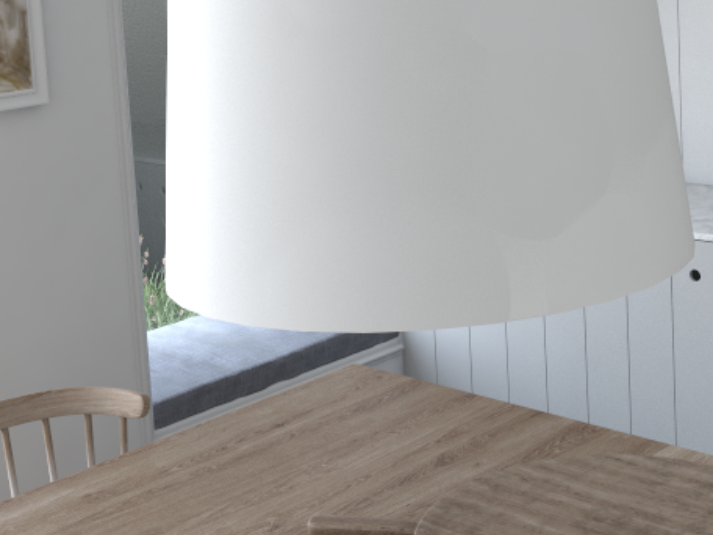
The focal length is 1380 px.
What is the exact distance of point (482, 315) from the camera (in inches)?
38.7

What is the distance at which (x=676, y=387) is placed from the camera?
4.02 metres

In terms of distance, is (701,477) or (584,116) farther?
(701,477)

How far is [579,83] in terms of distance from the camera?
0.99 m

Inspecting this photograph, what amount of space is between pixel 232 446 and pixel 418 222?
1639 millimetres

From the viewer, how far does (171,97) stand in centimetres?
111

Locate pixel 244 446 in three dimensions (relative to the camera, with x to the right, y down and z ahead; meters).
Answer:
(-0.20, 0.32, 2.55)

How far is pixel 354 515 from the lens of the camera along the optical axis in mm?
2242

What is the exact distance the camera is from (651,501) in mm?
2173

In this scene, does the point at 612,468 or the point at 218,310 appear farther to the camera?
the point at 612,468

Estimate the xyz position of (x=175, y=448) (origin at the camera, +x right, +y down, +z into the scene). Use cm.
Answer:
(-32, 32, 256)

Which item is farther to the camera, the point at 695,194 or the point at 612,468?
the point at 695,194

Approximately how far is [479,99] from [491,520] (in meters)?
1.29

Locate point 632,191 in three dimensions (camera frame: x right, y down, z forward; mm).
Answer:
(206, -56, 1028)

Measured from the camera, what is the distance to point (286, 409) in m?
2.72

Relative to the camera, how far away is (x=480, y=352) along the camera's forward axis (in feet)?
14.8

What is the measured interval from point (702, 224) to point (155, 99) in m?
1.85

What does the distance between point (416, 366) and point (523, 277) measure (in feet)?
12.4

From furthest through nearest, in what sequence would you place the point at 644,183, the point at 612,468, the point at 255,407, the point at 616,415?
1. the point at 616,415
2. the point at 255,407
3. the point at 612,468
4. the point at 644,183

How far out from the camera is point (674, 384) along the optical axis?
13.2ft

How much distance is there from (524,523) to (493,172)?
1250mm

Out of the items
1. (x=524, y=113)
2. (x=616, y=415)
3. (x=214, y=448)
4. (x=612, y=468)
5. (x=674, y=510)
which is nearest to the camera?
(x=524, y=113)

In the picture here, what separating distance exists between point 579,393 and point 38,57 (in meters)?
1.90
